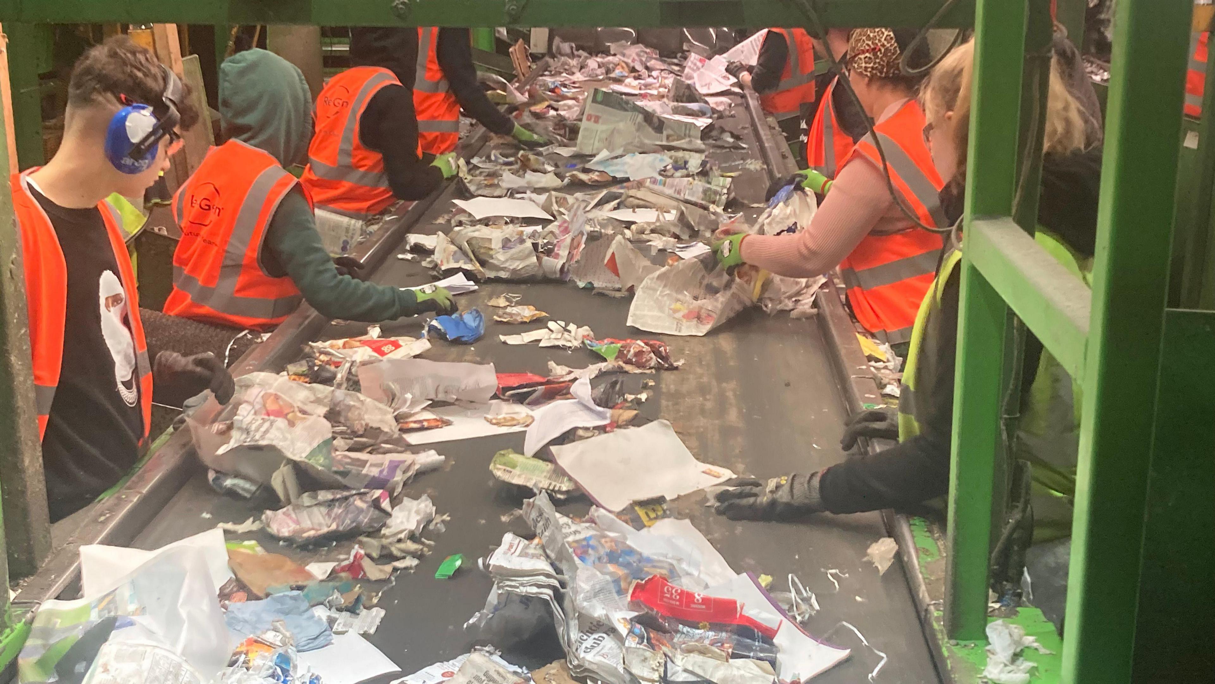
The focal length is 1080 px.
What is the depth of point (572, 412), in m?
2.252
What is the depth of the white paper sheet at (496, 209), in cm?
383.6
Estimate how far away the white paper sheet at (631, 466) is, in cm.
209.0
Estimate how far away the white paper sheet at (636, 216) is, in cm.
379.3
